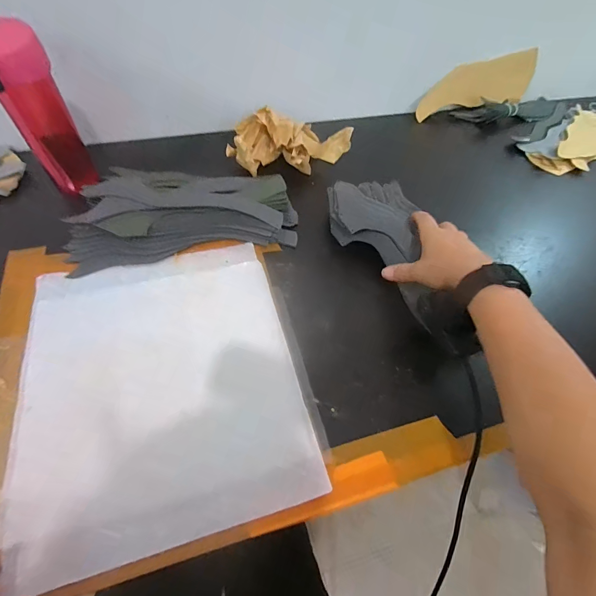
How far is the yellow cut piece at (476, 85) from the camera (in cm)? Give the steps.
Edge pixels: (419, 100), (534, 72)
Real size ≈ 23.3 cm
Apparent size = √((534 − 419)² + (100 − 72)²) = 118 px
Focal length ≈ 340 px
Depth = focal length × real size / apparent size = 340 × 23.3 / 118 = 67.1 cm
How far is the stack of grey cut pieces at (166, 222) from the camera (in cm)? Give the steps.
Edge pixels: (66, 247), (298, 215)
Real size ≈ 31.9 cm
Apparent size = √((298 − 66)² + (247 − 215)²) = 234 px
Depth = focal length × real size / apparent size = 340 × 31.9 / 234 = 46.4 cm
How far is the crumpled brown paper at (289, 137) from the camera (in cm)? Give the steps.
Edge pixels: (235, 125), (348, 151)
Real size ≈ 18.4 cm
Apparent size = √((348 − 235)² + (151 − 125)²) = 116 px
Depth = focal length × real size / apparent size = 340 × 18.4 / 116 = 53.9 cm
